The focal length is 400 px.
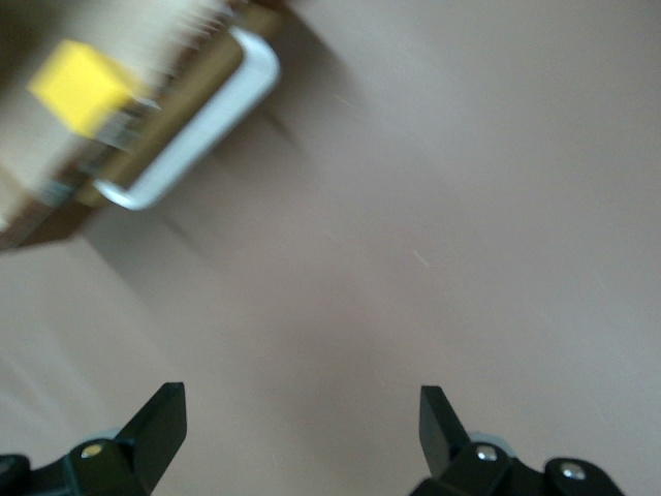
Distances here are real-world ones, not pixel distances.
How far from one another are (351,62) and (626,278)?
0.37m

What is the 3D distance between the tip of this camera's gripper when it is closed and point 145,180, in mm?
237

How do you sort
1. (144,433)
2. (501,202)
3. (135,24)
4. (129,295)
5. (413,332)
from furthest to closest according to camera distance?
1. (129,295)
2. (413,332)
3. (501,202)
4. (135,24)
5. (144,433)

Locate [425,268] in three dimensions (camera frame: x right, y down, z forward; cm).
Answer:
(10.1, 2.0, 44.0)

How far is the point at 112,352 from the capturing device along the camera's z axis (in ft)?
1.62

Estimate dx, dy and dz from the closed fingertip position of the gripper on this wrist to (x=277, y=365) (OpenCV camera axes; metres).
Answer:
(-0.055, 0.078, 0.310)

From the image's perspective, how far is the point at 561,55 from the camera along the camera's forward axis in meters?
0.40

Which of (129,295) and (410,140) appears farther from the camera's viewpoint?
(129,295)

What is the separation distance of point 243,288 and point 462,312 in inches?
9.83

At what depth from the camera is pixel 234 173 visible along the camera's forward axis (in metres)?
0.45

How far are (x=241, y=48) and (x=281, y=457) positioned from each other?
450 millimetres

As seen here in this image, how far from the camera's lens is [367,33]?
1.354 feet

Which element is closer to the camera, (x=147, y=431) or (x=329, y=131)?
(x=147, y=431)

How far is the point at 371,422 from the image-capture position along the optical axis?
0.47m

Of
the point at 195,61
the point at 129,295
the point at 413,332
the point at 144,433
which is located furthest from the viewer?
the point at 129,295

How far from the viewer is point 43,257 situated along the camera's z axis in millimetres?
487

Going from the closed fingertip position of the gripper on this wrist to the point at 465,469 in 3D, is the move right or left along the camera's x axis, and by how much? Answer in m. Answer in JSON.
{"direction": "right", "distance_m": 0.043}

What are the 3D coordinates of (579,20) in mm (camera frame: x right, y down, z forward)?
(243, -226, 390)

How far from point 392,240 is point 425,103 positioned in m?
0.15

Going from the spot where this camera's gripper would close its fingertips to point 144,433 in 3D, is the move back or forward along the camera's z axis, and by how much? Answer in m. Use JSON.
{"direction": "back", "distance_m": 0.048}

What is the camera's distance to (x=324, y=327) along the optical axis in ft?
1.51

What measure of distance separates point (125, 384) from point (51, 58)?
0.37 metres

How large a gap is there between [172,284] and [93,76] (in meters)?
0.25

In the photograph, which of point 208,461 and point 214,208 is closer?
point 214,208

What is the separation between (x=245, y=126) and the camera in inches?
17.28

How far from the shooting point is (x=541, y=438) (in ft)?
1.48

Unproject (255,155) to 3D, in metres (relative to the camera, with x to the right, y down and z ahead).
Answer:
(-0.086, -0.104, 0.442)
